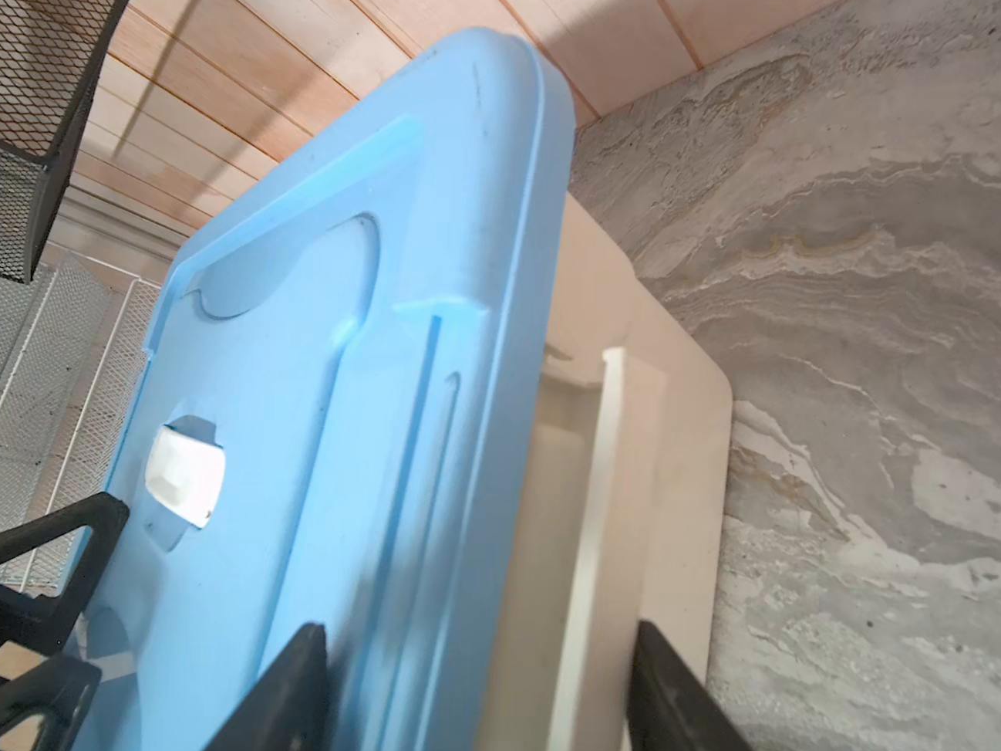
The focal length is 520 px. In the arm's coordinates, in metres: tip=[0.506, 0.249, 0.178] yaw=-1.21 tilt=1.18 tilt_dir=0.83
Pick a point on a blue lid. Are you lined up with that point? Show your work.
Blue lid: pixel (331, 383)
Spot straight below the gripper: (468, 650)
Gap right in the picture ≈ -0.029 m
Gap up in the picture ≈ 0.054 m
Picture right, in the arm's axes = (cos(yaw), sin(yaw)) = (cos(-1.21), sin(-1.21)) = (0.353, -0.936)
Picture up, in the arm's axes = (-sin(yaw), cos(yaw)) = (0.936, 0.353)
Move = gap right · picture right + gap up · picture up = -0.029 · (0.353, -0.936) + 0.054 · (0.936, 0.353) = (0.040, 0.046) m
Goal = tip + move = (0.506, 0.249) + (0.040, 0.046) = (0.546, 0.295) m
Length of the move = √(0.040² + 0.046²) = 0.061 m
Lined up (within 0.02 m)? 0.061 ≥ 0.02, so no
